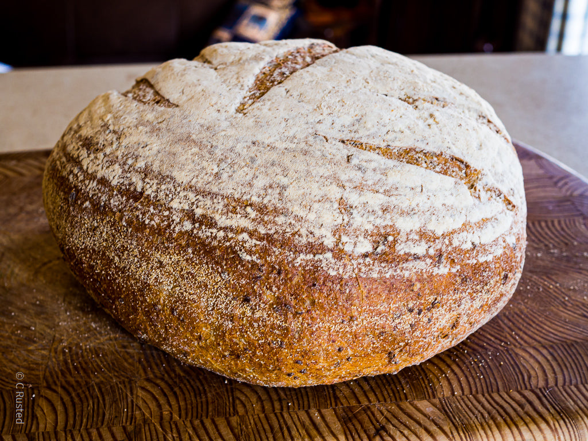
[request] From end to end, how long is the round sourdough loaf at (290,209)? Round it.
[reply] approx. 24 centimetres
